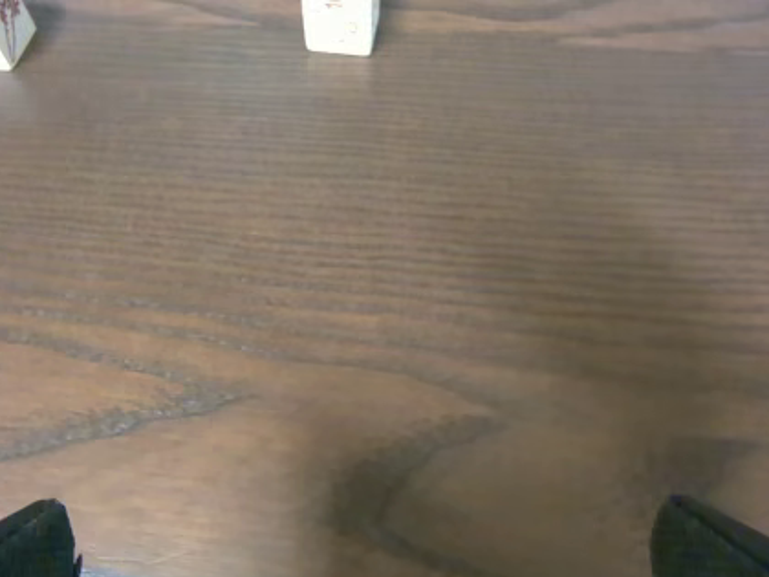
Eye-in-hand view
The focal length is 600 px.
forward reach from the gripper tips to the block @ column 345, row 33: 21.4 centimeters
